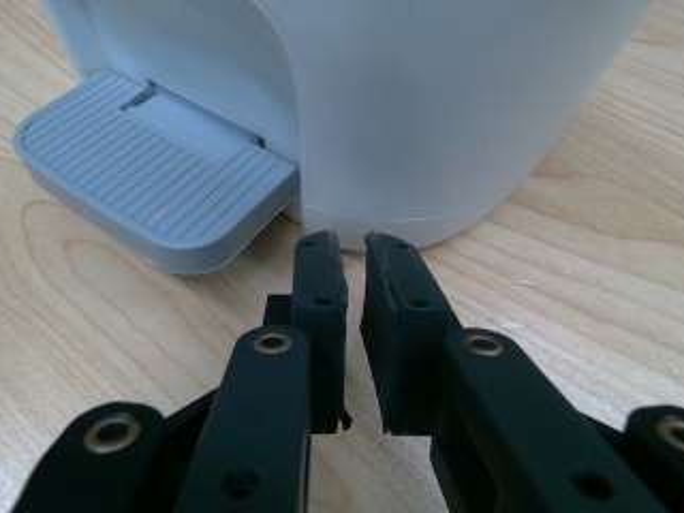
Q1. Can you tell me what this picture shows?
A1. A two-fingered gripper is reaching toward a pale, rounded plastic container with a ribbed pedal at its base, standing on a surface with a wood-grain pattern.

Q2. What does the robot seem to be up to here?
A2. It seems to be moving toward the plastic container, perhaps to press its pedal.

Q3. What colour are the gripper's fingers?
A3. The gripper's fingers are black.

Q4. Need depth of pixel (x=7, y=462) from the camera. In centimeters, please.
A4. 10.0 cm

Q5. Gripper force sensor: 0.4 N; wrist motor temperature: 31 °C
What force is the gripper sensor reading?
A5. The gripper force sensor reads 0.4 N.

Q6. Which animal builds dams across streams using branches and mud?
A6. The beaver

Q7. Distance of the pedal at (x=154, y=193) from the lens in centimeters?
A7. 11.0 cm

